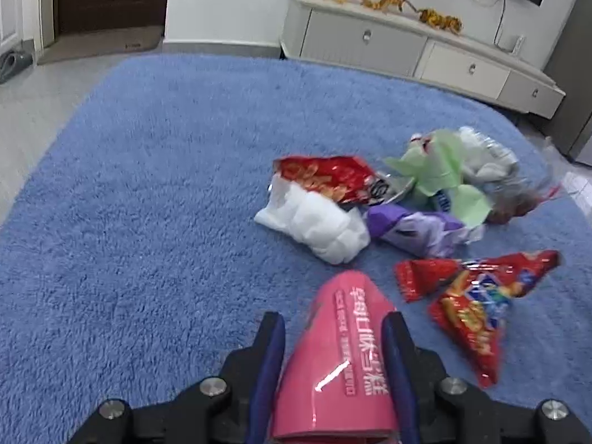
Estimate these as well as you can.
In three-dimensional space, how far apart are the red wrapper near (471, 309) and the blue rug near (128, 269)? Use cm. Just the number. 19.8
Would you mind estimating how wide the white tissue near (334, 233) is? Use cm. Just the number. 3.0
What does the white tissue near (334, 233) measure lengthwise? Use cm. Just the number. 6.5
